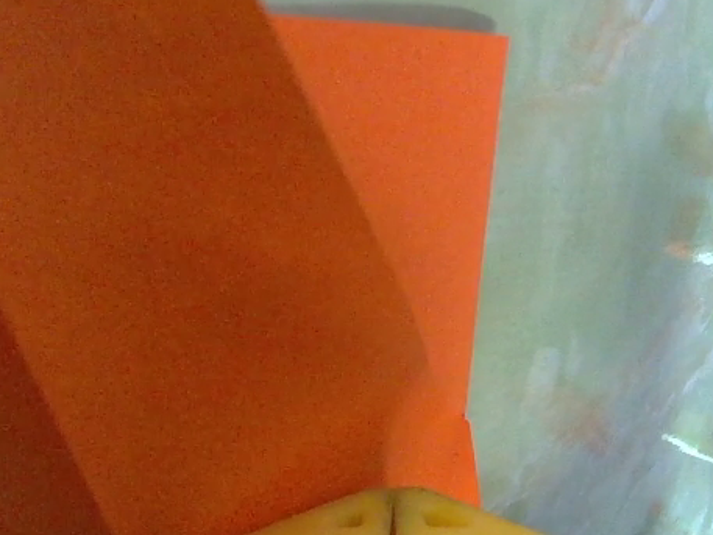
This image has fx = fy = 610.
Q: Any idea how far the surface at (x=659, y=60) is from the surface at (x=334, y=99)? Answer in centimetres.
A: About 9.2 centimetres
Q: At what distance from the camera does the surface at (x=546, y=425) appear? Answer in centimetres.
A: About 13.3 centimetres
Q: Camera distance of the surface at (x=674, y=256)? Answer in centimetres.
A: About 16.6 centimetres
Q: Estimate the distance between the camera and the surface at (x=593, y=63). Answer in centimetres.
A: About 10.7 centimetres
